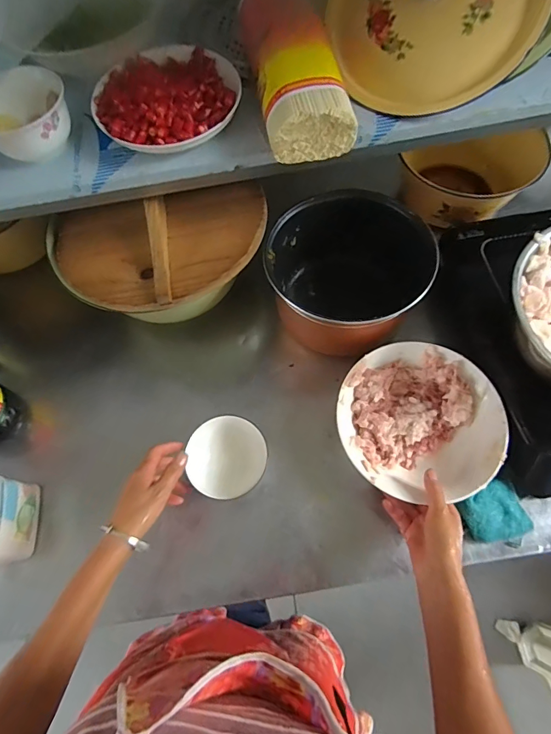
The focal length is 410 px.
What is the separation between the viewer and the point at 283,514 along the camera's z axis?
58.2 cm

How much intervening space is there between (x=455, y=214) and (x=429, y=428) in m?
0.356

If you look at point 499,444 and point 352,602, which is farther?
point 352,602

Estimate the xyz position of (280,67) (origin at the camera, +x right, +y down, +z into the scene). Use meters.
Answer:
(0.005, -0.325, 0.440)

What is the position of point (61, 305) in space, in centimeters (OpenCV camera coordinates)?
(-43.0, -12.5, 81.9)

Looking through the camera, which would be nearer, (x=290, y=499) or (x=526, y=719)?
(x=290, y=499)

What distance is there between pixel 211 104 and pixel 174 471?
17.25 inches

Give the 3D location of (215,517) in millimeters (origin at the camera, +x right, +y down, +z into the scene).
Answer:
(-85, 215, 588)

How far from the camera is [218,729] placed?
0.852ft

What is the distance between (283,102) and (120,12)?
0.814 feet

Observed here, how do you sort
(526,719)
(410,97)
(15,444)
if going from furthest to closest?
(526,719)
(15,444)
(410,97)

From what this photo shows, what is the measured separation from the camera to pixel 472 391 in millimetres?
571

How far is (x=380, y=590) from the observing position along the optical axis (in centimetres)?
110.6

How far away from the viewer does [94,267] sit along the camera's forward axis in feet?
1.790

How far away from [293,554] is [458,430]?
0.944ft

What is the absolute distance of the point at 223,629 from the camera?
67.1cm

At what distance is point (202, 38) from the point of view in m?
0.558

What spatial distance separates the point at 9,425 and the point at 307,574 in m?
0.491

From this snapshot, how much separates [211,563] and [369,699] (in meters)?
0.771

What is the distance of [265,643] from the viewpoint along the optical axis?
2.053ft

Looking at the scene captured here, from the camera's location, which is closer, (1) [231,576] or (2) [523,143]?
(1) [231,576]

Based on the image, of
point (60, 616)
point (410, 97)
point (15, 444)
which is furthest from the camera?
point (15, 444)

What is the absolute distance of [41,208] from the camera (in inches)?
18.79
